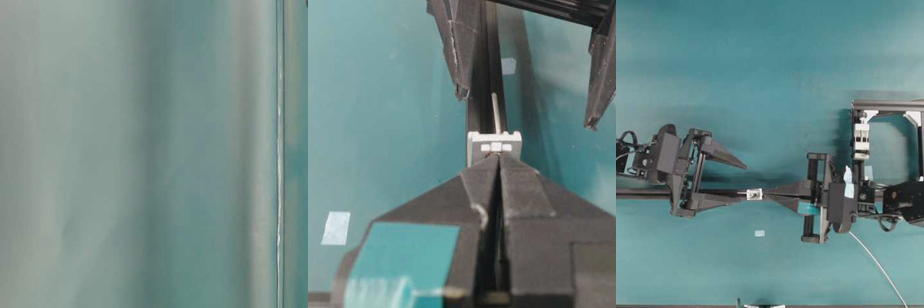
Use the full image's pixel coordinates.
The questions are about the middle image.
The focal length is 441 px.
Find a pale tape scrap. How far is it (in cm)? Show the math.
Pixel: (336, 228)
Endpoints: (324, 226), (348, 230)
Size in the image = √((348 − 324)² + (230 − 226)²) = 24 px
Physical size ≈ 1.2 cm
Distance = focal length × physical size ÷ size in the image = 441 × 1.2 ÷ 24 = 22.0 cm
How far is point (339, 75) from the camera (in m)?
0.281
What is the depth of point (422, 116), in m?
0.264
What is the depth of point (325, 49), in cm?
29.7
